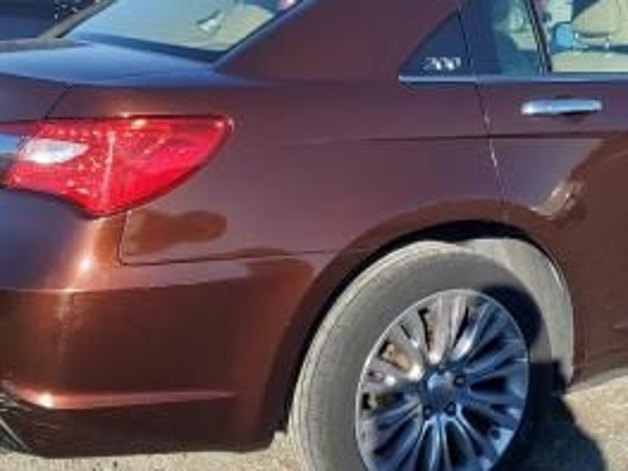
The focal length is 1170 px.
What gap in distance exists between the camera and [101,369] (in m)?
2.77

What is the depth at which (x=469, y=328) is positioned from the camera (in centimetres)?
314

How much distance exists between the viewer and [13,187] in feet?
9.25

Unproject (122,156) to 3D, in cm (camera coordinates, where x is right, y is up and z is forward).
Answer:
(-43, 18, 274)

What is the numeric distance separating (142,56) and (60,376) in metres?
0.90

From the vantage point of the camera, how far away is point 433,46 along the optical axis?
3131mm

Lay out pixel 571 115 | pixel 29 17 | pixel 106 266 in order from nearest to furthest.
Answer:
pixel 106 266 < pixel 571 115 < pixel 29 17

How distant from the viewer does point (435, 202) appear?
2.99 m

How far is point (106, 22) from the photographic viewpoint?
148 inches

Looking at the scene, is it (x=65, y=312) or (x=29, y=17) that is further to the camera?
(x=29, y=17)

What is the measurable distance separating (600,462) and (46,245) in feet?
5.83

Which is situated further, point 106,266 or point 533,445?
point 533,445

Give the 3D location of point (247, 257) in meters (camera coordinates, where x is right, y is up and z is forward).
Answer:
(-0.15, -0.05, 2.80)

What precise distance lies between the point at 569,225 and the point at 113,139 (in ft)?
4.15

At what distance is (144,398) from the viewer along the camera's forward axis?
9.30 ft

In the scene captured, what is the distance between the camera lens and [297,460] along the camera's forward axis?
129 inches

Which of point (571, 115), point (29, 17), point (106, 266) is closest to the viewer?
point (106, 266)

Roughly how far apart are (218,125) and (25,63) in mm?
648

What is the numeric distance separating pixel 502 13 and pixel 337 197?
805 mm

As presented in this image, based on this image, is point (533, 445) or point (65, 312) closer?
point (65, 312)

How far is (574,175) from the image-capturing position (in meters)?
3.20

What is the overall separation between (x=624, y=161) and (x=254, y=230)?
1.14m

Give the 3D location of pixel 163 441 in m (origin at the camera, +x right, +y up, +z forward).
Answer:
(-0.35, -0.49, 2.90)
